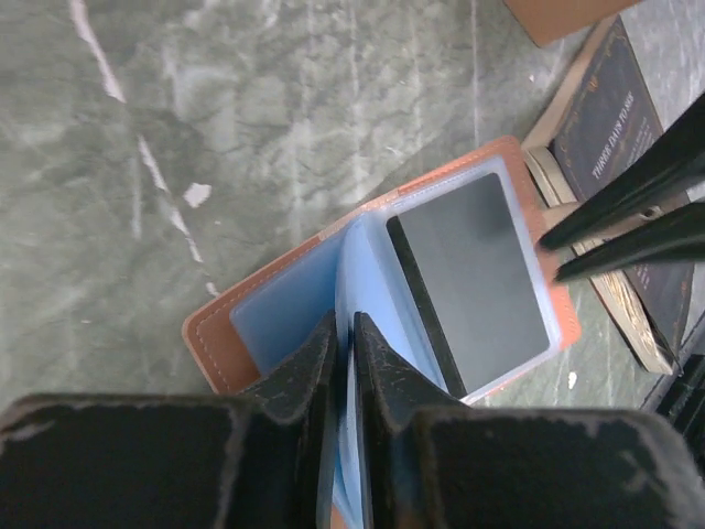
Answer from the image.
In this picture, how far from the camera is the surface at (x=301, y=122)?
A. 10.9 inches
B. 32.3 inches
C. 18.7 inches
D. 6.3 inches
D
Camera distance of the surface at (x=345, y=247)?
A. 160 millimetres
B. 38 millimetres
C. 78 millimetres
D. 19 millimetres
A
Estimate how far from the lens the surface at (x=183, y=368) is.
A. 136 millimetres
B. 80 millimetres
A
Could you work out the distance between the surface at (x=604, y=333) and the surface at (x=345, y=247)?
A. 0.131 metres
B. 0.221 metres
B
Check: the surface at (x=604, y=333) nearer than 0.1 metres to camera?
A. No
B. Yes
A
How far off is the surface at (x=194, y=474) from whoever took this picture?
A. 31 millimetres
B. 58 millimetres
A
